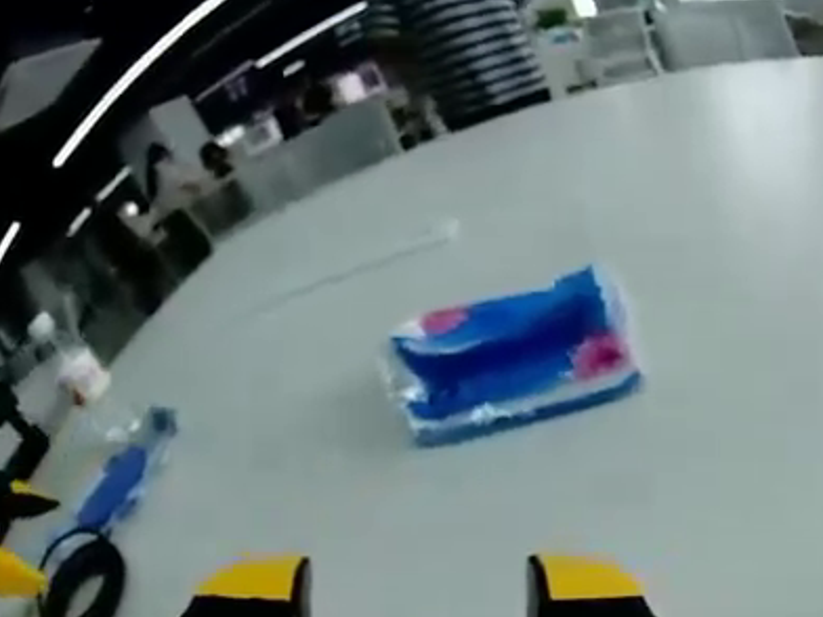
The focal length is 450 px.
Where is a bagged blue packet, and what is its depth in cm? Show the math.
Location: (490, 366)
Edges: (392, 393), (624, 327)
Size in the image = sqrt((624 - 392)^2 + (393 - 327)^2) = 241 px
Actual size ≈ 13.7 cm
Distance from the camera = focal length * actual size / size in the image = 450 * 13.7 / 241 = 25.6 cm
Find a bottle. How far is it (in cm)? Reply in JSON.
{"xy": [82, 376], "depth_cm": 39.1}
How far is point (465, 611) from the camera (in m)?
0.157
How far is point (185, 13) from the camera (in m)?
2.764
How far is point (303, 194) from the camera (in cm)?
116.6
